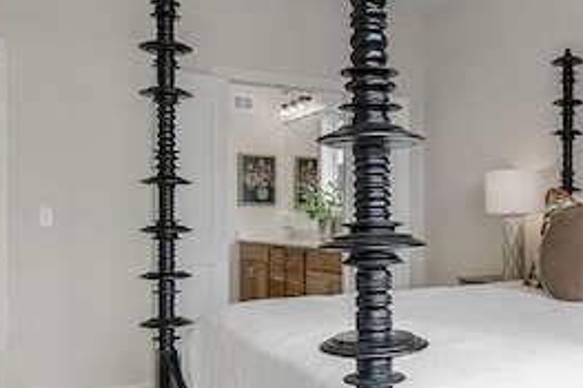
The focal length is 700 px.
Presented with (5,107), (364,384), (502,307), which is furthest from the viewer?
(5,107)

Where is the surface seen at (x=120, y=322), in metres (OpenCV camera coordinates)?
(-0.94, 0.74, 4.33)

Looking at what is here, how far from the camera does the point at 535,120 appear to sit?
402 cm

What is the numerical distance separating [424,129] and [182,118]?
1.74 meters

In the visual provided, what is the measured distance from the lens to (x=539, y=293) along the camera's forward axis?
2818 mm

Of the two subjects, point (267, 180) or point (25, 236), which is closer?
point (25, 236)

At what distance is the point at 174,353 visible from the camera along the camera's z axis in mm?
2588

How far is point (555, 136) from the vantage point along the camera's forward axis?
12.5ft

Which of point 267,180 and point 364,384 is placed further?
point 267,180

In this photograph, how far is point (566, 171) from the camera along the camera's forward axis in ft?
12.0

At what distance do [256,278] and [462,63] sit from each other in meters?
3.00

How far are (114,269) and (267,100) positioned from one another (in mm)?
3348

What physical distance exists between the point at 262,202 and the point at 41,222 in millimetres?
3312

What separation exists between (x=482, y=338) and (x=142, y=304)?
287 centimetres

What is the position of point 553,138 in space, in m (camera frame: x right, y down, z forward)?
(1.51, -0.32, 3.86)

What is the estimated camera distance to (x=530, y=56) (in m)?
4.05

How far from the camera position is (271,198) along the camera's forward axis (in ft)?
24.1

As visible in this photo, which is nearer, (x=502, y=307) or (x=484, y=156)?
(x=502, y=307)

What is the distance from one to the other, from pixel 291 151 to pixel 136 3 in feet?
10.5

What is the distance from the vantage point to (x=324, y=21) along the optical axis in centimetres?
485

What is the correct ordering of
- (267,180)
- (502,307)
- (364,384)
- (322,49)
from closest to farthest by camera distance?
1. (364,384)
2. (502,307)
3. (322,49)
4. (267,180)

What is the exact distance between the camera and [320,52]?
15.8ft

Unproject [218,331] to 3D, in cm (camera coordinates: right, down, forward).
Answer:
(-21, 43, 229)
